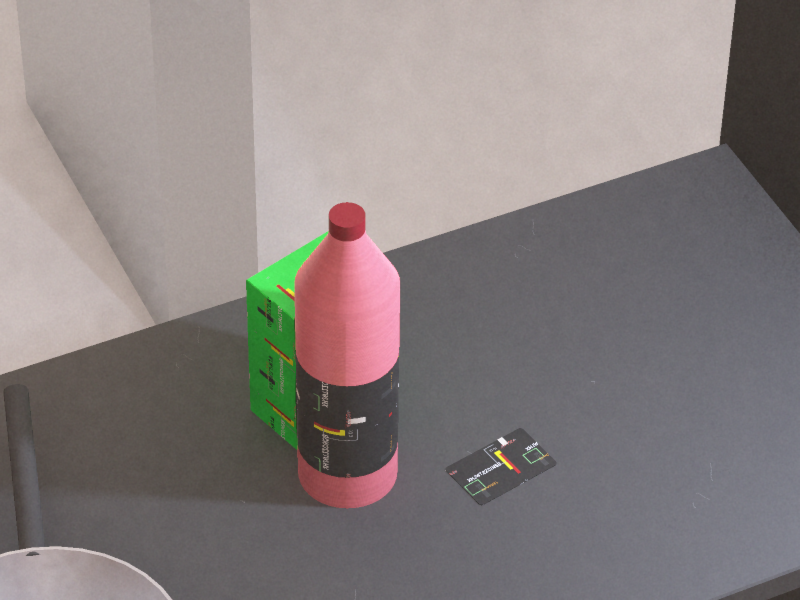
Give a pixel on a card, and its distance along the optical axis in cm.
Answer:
(500, 466), 268.6 cm

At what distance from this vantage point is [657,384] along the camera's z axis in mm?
2761

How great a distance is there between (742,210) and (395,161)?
58.59 inches

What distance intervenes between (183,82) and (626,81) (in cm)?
94.8

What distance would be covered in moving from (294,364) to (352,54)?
1.964m

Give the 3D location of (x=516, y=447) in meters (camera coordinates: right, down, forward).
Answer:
(0.104, 0.132, 2.703)

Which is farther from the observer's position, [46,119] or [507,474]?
[46,119]

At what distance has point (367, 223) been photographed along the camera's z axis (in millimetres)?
4278

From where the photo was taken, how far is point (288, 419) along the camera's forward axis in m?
2.681

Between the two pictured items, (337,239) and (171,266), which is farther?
(171,266)

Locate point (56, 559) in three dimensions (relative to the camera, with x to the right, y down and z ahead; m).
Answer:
(-0.290, 0.219, 2.557)

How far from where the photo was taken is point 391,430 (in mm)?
2612

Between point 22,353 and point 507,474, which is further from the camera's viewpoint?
point 22,353

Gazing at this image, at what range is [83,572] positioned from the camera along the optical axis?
2.558 m

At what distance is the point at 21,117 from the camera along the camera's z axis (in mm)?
4431

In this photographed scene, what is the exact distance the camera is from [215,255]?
13.142ft

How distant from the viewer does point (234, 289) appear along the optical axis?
406.5cm

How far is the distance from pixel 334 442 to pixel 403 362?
0.670ft
